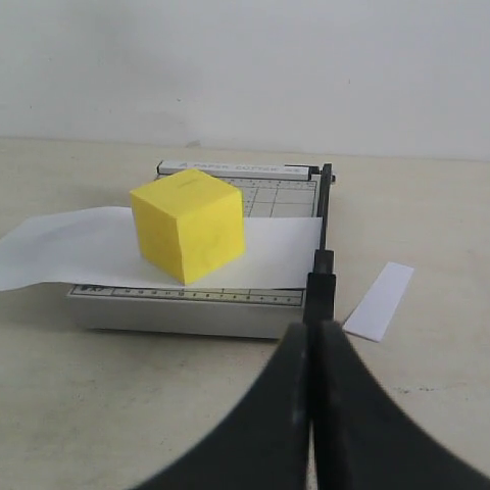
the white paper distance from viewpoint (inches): 16.6
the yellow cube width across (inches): 3.4
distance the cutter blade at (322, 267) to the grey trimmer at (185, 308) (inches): 4.2
